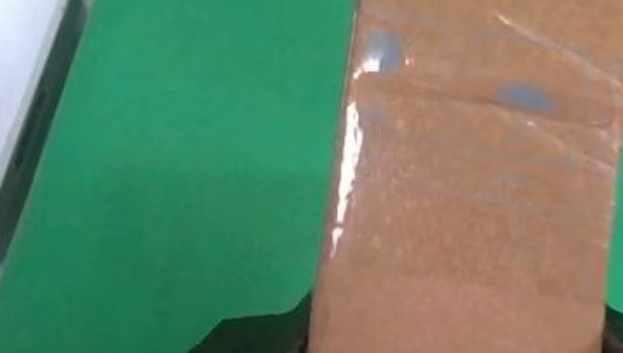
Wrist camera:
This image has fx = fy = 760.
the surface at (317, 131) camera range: 40.3 cm
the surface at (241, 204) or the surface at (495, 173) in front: the surface at (495, 173)
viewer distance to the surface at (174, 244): 39.8 cm
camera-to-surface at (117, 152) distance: 41.3 cm
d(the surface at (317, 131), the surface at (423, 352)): 28.2 cm
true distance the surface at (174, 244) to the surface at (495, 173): 29.0 cm
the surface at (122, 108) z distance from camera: 41.8 cm
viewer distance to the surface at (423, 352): 12.6 cm
